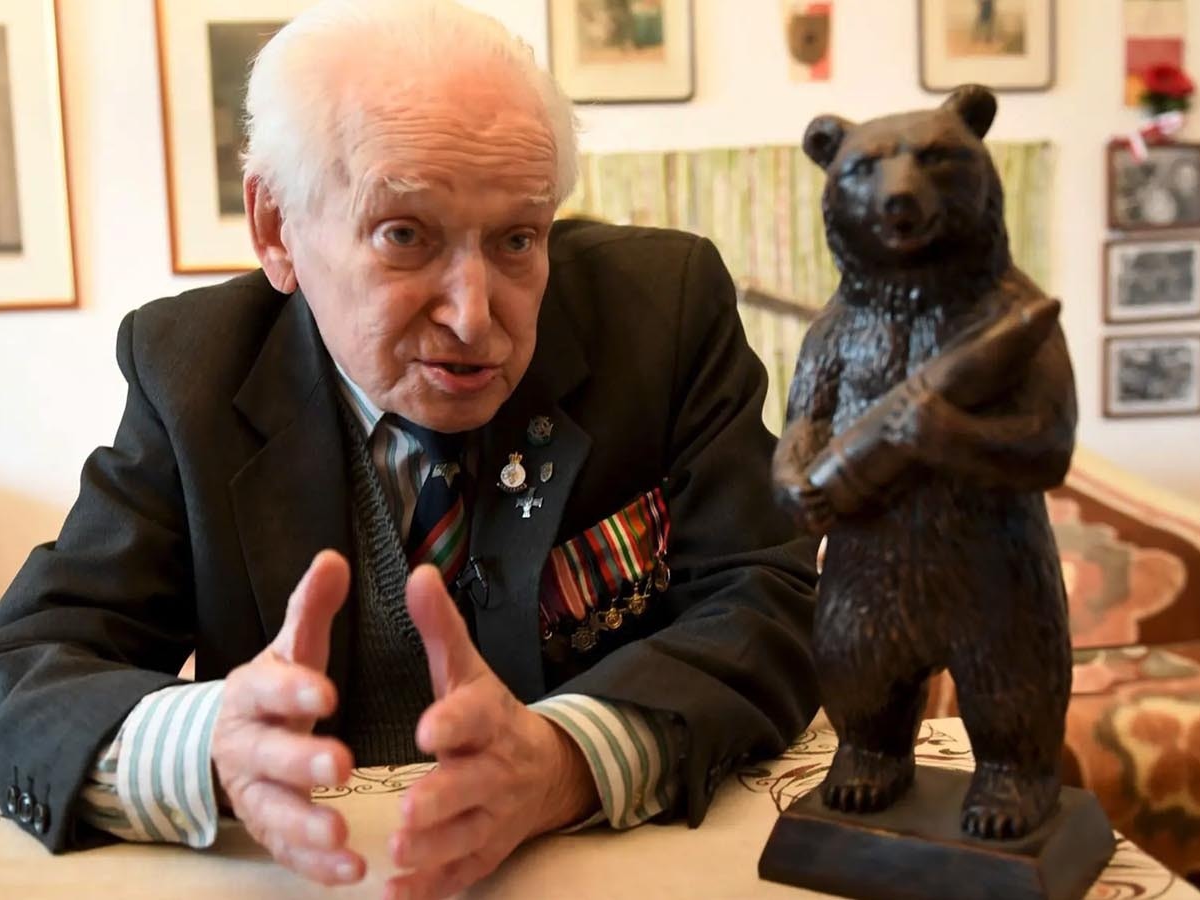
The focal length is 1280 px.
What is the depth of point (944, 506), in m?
0.676
